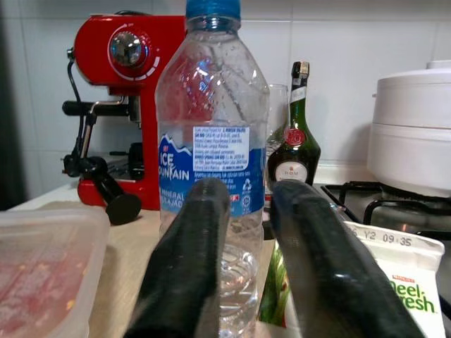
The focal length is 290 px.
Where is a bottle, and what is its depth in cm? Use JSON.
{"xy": [212, 94], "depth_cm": 13.3}
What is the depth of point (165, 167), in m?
0.14
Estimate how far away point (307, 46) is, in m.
0.57
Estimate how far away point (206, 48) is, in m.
0.14
